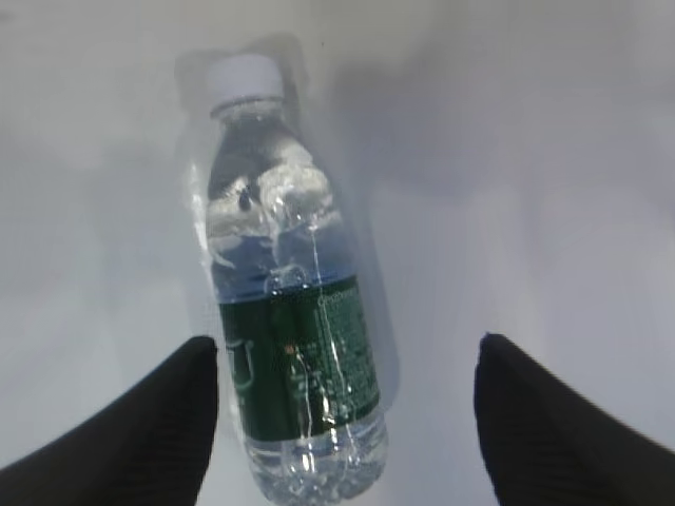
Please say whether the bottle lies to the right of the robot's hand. no
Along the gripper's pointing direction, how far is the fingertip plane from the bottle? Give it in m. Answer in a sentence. The forward distance from the fingertips along the tool axis to the bottle is 0.086 metres.
